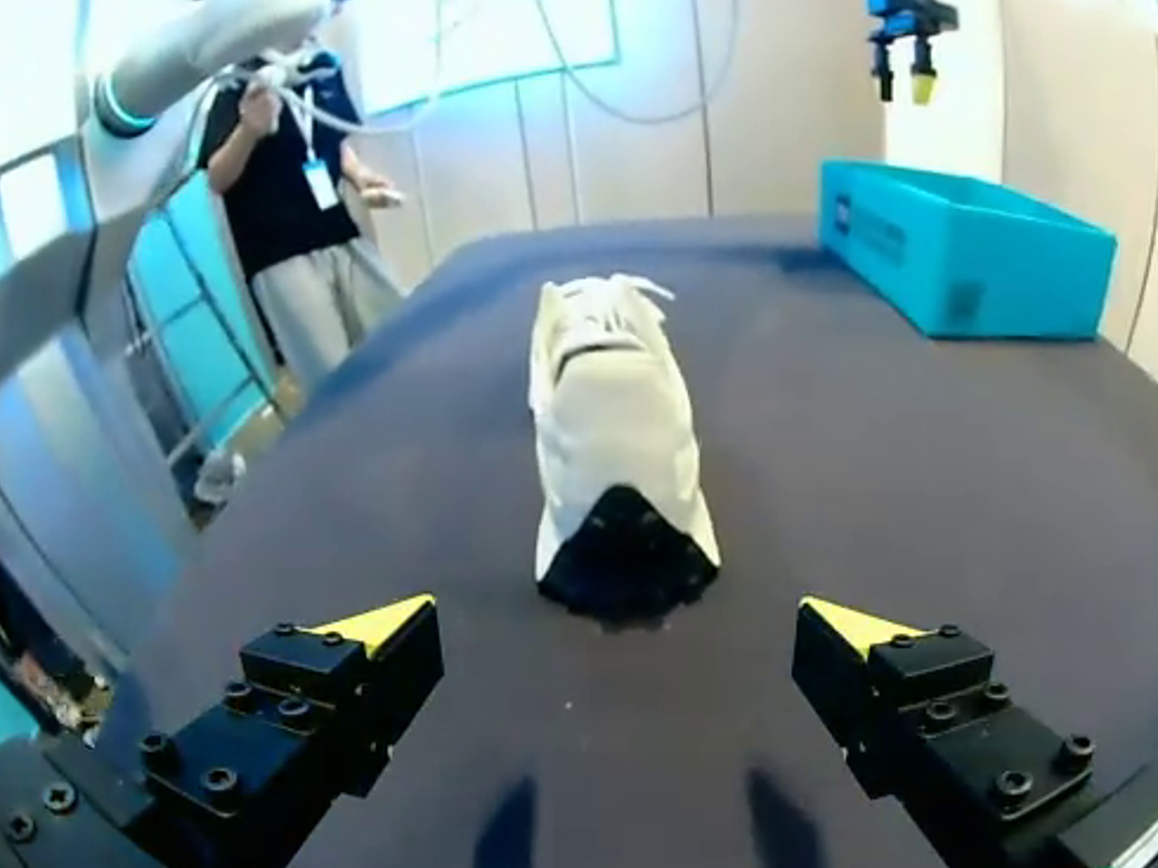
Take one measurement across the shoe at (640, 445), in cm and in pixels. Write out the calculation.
True size ≈ 6.7 cm
Edge pixels: (536, 449), (697, 444)
Size in the image = sqrt((697 - 536)^2 + (449 - 444)^2) = 161 px
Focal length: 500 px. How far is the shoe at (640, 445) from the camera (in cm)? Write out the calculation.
Distance = focal length * true size / size in the image = 500 * 6.7 / 161 = 20.8 cm
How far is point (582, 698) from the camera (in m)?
0.192
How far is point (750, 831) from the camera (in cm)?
13.4
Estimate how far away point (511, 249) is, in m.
0.839
